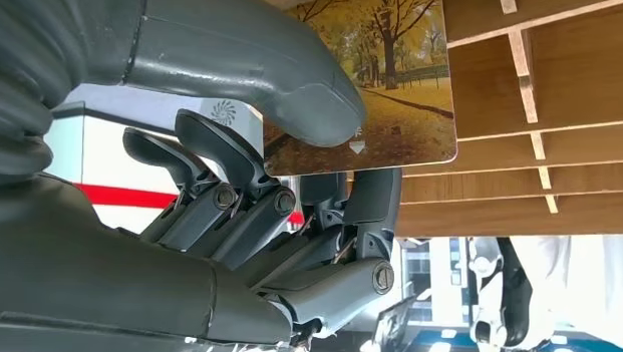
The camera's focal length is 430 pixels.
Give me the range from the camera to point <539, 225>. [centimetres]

22.8

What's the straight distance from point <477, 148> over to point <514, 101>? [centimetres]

3.6

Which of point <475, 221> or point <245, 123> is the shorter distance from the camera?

point <475, 221>

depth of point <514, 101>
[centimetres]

17.0

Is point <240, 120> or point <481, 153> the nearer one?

point <481, 153>

